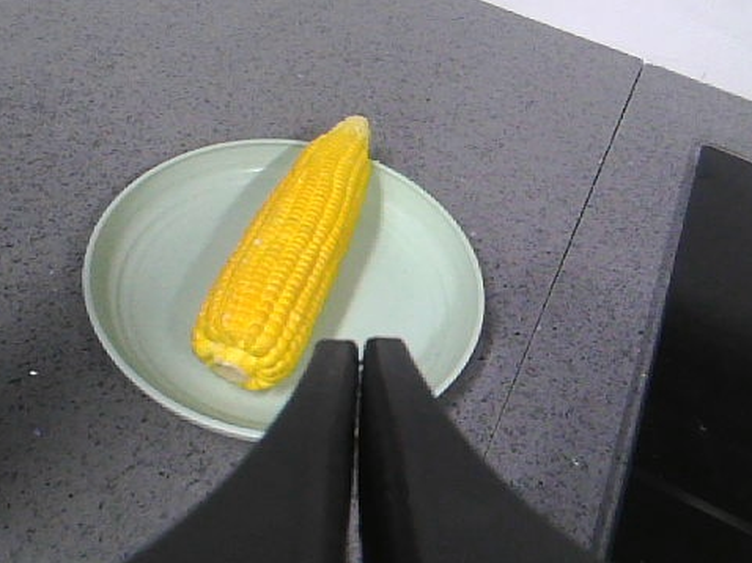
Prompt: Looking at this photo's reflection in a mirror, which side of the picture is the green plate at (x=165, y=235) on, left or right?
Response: right

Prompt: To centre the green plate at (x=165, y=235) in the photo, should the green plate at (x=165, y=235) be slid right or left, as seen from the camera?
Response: right

